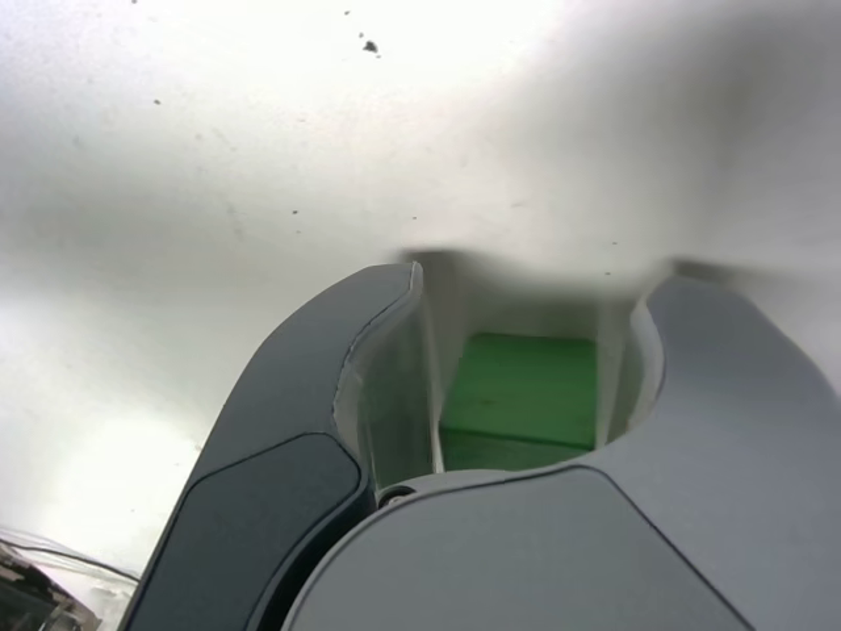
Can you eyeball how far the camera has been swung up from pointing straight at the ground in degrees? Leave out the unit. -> 41
